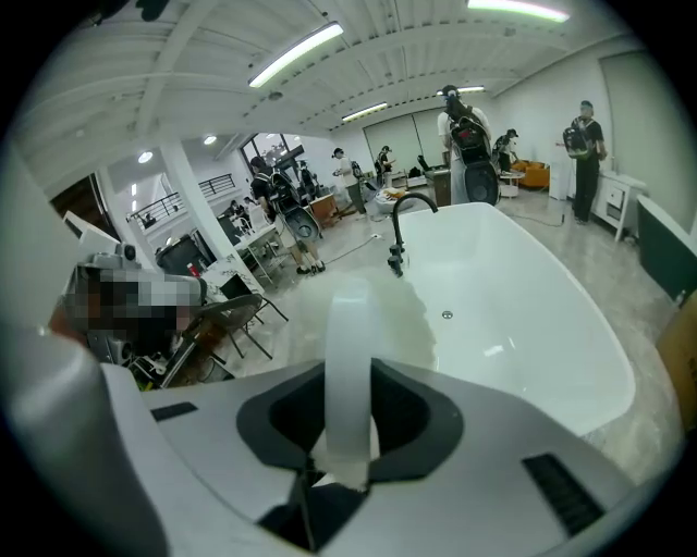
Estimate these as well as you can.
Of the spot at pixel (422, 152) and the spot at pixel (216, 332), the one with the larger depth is the spot at pixel (422, 152).
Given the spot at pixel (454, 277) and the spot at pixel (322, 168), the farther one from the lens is the spot at pixel (322, 168).
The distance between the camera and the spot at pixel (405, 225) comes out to 1.28 m.
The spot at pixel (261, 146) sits 5.54 m from the camera.
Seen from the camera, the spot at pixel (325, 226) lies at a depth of 4.15 m.
